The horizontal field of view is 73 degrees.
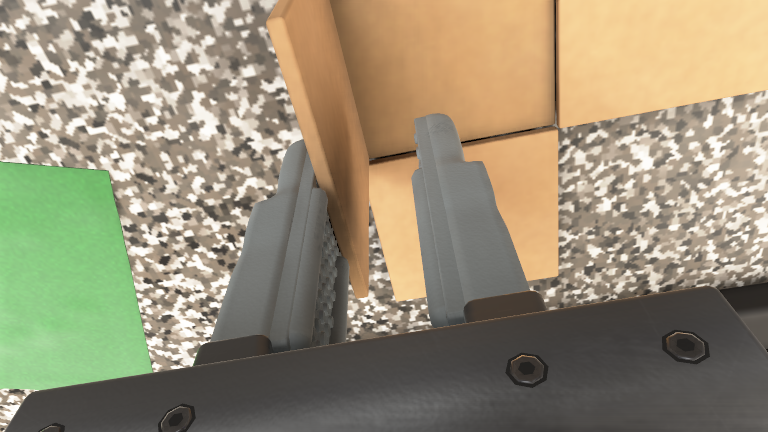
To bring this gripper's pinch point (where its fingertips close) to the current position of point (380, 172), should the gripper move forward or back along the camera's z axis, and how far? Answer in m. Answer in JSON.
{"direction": "forward", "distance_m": 0.060}

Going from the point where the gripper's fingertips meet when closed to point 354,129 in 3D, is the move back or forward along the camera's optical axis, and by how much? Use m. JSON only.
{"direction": "forward", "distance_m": 0.029}

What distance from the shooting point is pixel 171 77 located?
198 millimetres

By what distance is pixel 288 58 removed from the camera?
4.23 inches

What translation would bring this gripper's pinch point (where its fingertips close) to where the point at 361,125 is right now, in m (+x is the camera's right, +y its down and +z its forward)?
(-0.007, -0.022, 0.052)

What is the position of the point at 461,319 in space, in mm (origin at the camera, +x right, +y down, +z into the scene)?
(12, 17, 83)

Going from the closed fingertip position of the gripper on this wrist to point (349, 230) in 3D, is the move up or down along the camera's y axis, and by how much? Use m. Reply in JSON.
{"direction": "down", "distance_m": 0.018}

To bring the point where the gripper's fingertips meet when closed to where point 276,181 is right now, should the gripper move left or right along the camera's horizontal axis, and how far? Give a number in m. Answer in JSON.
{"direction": "left", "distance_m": 0.045}

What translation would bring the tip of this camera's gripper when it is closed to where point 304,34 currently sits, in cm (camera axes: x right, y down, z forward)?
(-1.7, -2.9, -3.2)

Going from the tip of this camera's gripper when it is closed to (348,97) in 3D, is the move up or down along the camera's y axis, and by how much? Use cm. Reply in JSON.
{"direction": "up", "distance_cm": 2.7}

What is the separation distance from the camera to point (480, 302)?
8.1cm

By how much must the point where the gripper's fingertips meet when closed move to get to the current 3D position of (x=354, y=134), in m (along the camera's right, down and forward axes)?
(-0.008, -0.014, 0.027)

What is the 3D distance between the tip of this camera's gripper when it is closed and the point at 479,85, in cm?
6.7

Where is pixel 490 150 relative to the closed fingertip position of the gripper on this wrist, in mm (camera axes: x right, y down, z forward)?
(45, -12, 55)

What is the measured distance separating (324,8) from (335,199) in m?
0.07

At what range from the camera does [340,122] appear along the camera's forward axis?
153mm

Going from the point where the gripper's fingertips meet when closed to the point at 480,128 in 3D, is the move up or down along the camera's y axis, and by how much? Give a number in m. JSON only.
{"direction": "up", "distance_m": 0.021}

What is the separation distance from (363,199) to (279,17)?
0.08m

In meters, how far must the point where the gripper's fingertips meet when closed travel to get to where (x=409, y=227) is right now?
0.08
